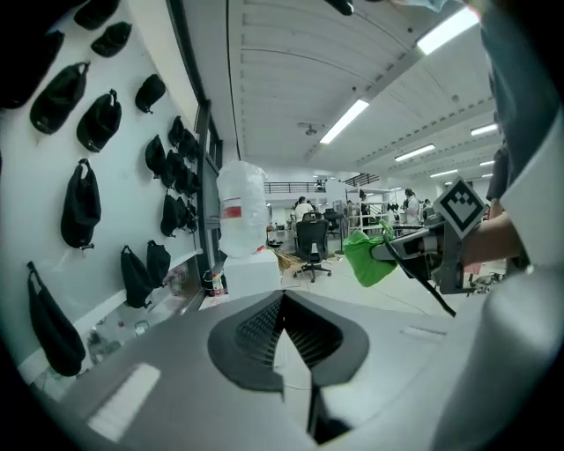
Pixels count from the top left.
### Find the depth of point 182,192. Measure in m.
0.881 metres.

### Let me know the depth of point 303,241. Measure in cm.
211.5 centimetres.

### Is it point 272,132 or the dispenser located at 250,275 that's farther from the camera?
Point 272,132.

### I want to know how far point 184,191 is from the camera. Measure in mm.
930 millimetres.

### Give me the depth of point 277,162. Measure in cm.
358.7 centimetres.

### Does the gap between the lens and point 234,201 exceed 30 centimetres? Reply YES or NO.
YES.

